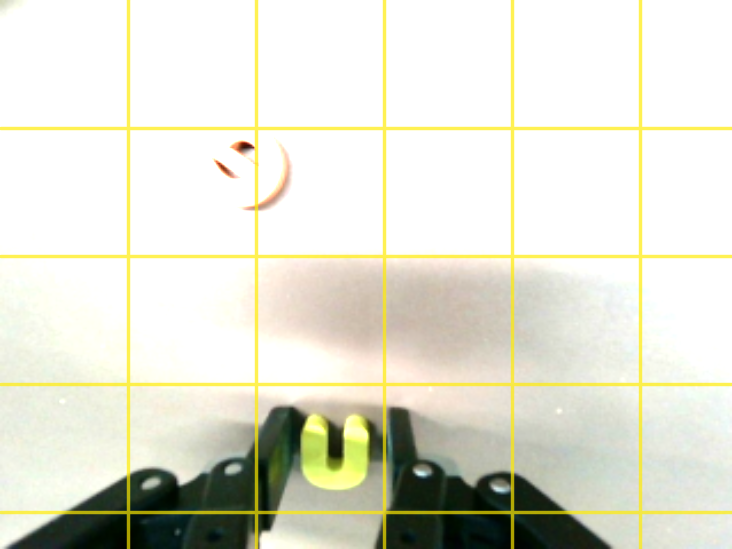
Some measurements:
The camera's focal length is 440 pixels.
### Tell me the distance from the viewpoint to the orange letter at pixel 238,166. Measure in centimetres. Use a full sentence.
The picture puts the orange letter at pixel 238,166 at a depth of 13.4 centimeters.

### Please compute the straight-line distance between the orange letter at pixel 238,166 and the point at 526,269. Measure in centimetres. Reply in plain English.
Straight-line distance, the orange letter at pixel 238,166 to the point at 526,269: 9.8 centimeters.

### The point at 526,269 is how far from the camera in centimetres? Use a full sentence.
Along the camera's viewing axis, the point at 526,269 is 14.7 centimeters out.

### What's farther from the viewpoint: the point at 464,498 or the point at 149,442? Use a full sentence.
Looking at the point at 464,498 and the point at 149,442, the one further back is the point at 149,442.

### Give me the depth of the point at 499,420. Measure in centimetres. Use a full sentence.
The camera depth at the point at 499,420 is 15.6 centimeters.

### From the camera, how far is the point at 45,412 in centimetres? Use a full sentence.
The estimated depth of the point at 45,412 from the camera is 15.7 centimeters.

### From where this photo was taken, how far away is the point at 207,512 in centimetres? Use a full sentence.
The picture puts the point at 207,512 at a depth of 9.6 centimeters.

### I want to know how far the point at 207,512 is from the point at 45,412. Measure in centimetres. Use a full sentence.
Measured point to point, the point at 207,512 and the point at 45,412 are 10.1 centimeters apart.

